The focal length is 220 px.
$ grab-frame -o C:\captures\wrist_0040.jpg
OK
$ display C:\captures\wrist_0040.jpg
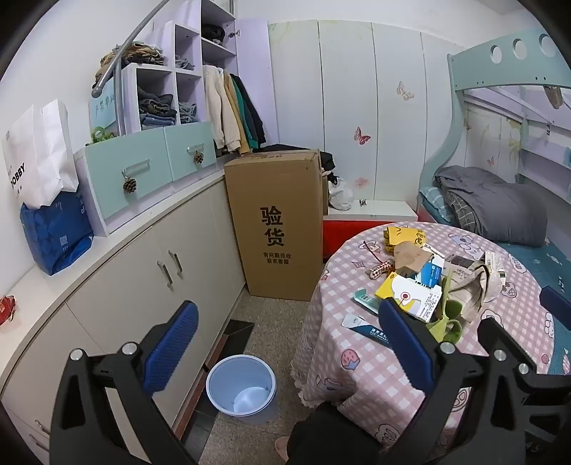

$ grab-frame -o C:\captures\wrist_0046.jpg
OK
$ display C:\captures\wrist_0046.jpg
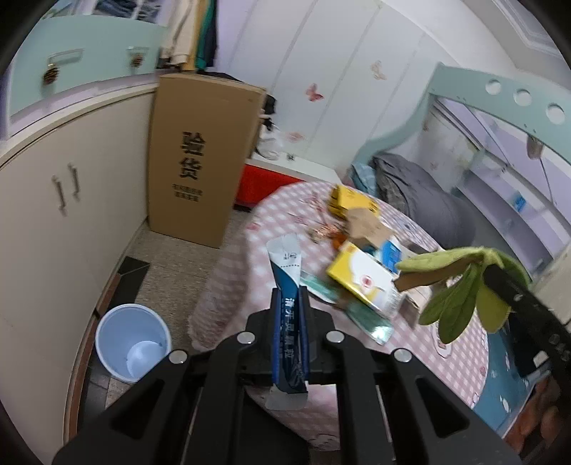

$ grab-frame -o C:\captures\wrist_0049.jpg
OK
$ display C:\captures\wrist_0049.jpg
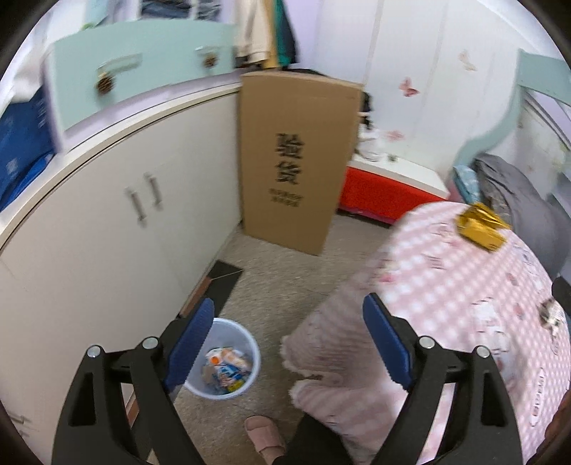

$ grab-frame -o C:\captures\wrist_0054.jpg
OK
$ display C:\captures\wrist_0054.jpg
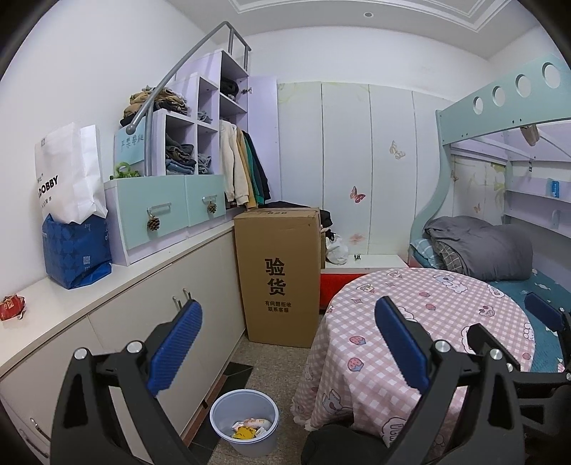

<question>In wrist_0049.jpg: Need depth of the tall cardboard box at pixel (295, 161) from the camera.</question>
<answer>Approximately 82.9 cm</answer>
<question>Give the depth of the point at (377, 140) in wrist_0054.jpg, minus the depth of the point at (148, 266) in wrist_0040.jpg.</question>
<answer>95.1 cm</answer>
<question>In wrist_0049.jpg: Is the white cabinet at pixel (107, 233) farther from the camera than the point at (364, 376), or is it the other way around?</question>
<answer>The white cabinet at pixel (107, 233)</answer>
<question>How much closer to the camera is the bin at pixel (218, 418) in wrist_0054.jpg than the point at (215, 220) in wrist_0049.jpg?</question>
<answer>31.9 cm</answer>
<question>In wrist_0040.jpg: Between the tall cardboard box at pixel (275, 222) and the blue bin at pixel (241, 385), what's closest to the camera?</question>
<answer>The blue bin</answer>
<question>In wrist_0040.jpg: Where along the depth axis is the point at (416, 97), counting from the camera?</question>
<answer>Approximately 116.5 cm</answer>
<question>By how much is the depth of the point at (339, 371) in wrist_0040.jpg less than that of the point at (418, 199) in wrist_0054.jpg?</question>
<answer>133.3 cm</answer>
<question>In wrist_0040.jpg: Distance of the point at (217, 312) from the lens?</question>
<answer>Approximately 103.5 cm</answer>
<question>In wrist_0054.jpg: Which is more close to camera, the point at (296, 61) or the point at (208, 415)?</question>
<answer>The point at (208, 415)</answer>
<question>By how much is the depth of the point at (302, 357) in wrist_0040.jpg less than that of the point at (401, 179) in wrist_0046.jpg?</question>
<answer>65.4 cm</answer>
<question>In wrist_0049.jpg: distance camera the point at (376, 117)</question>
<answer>Approximately 117.9 cm</answer>
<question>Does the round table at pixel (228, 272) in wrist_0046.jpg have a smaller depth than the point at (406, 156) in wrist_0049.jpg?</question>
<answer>Yes</answer>
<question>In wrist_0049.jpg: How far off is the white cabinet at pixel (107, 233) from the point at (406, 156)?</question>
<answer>Approximately 163.2 cm</answer>
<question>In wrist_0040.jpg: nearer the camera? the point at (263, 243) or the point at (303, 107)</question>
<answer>The point at (263, 243)</answer>
